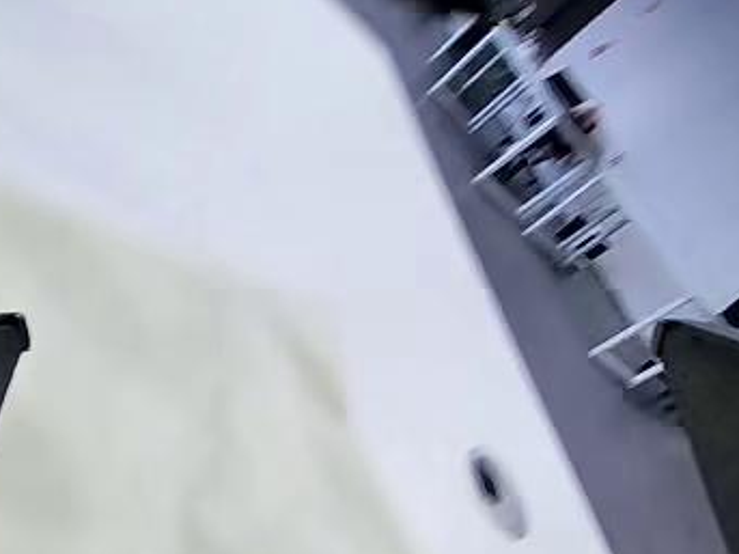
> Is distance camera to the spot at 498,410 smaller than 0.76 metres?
yes
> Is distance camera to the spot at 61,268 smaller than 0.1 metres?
no
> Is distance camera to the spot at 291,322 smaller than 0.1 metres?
no
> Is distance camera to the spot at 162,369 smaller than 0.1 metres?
no
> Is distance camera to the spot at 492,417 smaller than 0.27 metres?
no
